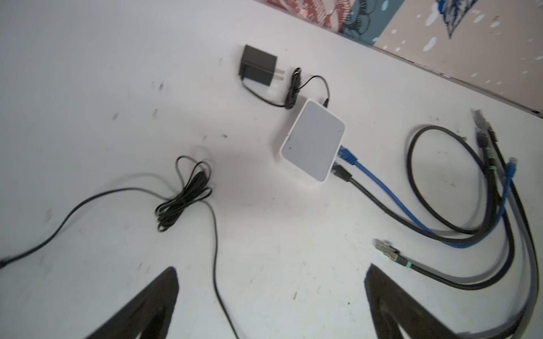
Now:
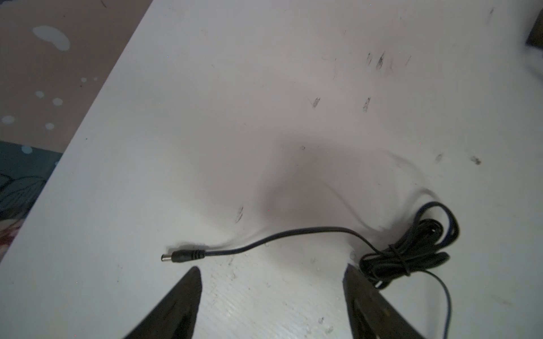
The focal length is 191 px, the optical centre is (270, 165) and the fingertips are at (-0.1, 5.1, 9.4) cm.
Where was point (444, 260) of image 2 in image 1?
[208, 191]
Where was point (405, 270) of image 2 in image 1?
[183, 203]
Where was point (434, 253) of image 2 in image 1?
[201, 189]
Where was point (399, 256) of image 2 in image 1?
[180, 197]
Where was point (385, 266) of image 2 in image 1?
[170, 205]
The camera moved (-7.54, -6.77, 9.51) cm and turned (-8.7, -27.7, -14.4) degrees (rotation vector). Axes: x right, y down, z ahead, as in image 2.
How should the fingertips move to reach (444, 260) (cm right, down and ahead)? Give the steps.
In image 1: (208, 191)
Lens distortion: small
Corrected for the turn = (208, 191) rotated by (8.7, 27.7, 14.4) degrees = (301, 157)
Disparity in x = 301 − 444 = -143 px
Pixels from centre = 301 − 270 = 31 px
Depth = (focal length × move right − pixels from centre × move ahead) / disparity = (191 × (-7.54) − 31 × 9.51) / (-143) = (-1440.14 − 294.81) / (-143) = -1734.95 / (-143) = 12.1 cm
Right of the camera ≈ 11.0 cm
Down from the camera ≈ 5.7 cm
Offset = (right, down, depth) − fingertips = (11.0, 5.7, 12.1) − (-0.1, 5.1, 9.4) = (11.1, 0.6, 2.7) cm
Is that point where the fingertips would close? no
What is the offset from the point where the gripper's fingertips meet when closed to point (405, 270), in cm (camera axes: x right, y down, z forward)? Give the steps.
In image 1: (183, 203)
Lens distortion: small
Corrected for the turn = (183, 203) rotated by (8.7, 27.7, 14.4) degrees = (278, 162)
Disparity in x = 278 − 405 = -127 px
Pixels from centre = 278 − 270 = 8 px
Depth = (focal length × move right − pixels from centre × move ahead) / disparity = (191 × (-7.54) − 8 × 9.51) / (-127) = (-1440.14 − 76.08) / (-127) = -1516.22 / (-127) = 11.9 cm
Right of the camera ≈ 8.4 cm
Down from the camera ≈ 6.1 cm
Offset = (right, down, depth) − fingertips = (8.4, 6.1, 11.9) − (-0.1, 5.1, 9.4) = (8.5, 1.0, 2.5) cm
Is that point where the fingertips would close? no
